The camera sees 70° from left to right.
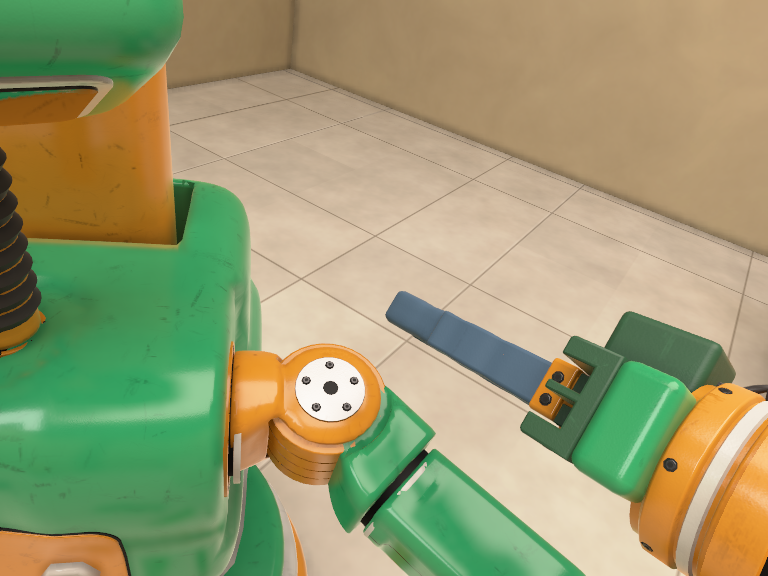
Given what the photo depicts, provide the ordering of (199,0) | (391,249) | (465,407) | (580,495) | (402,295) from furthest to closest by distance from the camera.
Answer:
(199,0) > (391,249) > (465,407) > (580,495) > (402,295)

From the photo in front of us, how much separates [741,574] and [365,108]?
2.380 metres

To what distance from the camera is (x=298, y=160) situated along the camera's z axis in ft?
5.964

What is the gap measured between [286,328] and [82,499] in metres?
0.869

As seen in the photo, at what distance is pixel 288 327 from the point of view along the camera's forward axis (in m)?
1.143

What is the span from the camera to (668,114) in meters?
1.818

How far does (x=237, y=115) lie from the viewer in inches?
80.68

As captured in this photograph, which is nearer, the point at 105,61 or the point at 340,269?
the point at 105,61

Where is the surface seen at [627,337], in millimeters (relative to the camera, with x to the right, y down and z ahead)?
(90, 18, 203)

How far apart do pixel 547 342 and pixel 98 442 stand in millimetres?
1110

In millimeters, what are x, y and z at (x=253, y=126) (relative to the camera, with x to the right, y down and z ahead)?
(-475, -587, 1989)

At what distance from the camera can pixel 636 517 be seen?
176 mm

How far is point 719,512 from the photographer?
0.498 feet

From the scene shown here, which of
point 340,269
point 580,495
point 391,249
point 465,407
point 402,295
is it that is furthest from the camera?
point 391,249

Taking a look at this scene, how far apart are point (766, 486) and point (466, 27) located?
221.2 centimetres

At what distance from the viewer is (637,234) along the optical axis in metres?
1.795

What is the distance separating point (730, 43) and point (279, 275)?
4.974 feet

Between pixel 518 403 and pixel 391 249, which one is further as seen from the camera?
pixel 391 249

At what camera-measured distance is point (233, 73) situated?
2378mm

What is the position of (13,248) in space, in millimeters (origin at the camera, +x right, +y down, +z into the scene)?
(-182, -19, 269)

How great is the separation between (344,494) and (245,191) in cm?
138.3

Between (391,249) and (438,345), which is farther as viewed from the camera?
(391,249)

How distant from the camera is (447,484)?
31.7 cm
